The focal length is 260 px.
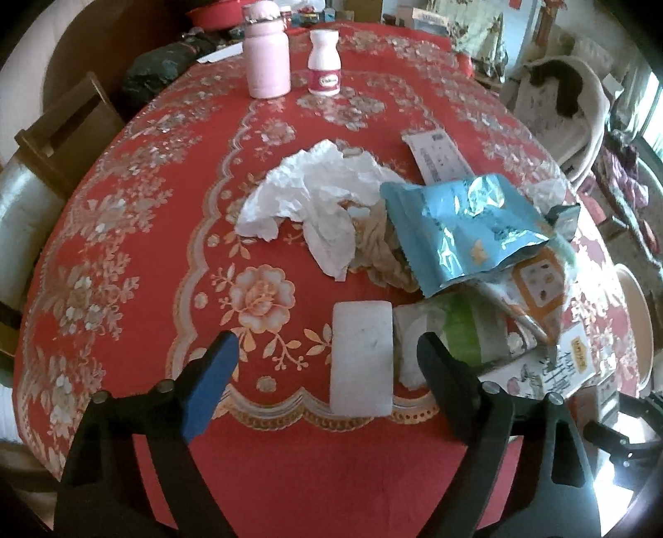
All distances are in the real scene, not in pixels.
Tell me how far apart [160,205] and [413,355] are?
259 mm

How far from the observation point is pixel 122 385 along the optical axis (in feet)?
0.426

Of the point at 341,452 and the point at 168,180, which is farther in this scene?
the point at 168,180

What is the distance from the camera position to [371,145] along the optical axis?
10.12 inches

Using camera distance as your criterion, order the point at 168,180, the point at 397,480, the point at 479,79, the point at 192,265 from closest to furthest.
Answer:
the point at 397,480
the point at 192,265
the point at 168,180
the point at 479,79

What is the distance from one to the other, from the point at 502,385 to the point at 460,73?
79.9cm

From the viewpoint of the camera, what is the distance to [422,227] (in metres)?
0.121

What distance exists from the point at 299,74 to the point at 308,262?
43.0 cm

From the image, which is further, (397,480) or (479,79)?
(479,79)

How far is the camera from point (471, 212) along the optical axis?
0.430 feet

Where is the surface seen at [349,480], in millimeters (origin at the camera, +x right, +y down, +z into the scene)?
(13, 124, 113)

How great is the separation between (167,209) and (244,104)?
22.4 centimetres

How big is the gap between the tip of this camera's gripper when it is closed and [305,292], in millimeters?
48

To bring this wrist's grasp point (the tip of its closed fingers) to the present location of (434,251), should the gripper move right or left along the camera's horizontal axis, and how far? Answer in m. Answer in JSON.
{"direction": "right", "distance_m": 0.050}

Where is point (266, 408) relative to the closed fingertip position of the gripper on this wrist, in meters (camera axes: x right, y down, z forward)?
(-0.037, 0.048, 0.004)

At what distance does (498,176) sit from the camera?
0.165 meters

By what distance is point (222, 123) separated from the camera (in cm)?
28.9

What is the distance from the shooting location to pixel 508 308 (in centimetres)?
11.5

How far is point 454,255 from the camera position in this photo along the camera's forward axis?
0.113 metres

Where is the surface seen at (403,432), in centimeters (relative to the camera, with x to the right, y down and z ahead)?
(4.5, 9.8, 12.7)

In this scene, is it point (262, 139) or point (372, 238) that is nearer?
point (372, 238)

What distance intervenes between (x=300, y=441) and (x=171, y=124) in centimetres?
44.8

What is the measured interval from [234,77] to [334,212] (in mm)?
476

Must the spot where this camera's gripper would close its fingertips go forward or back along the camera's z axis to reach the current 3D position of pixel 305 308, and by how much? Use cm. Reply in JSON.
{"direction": "forward", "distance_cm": 3.6}

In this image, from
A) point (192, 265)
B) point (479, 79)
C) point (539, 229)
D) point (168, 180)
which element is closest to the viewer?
point (539, 229)

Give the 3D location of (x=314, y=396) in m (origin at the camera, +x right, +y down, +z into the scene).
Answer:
(-0.008, 0.075, 0.139)

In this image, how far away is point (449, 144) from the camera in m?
0.215
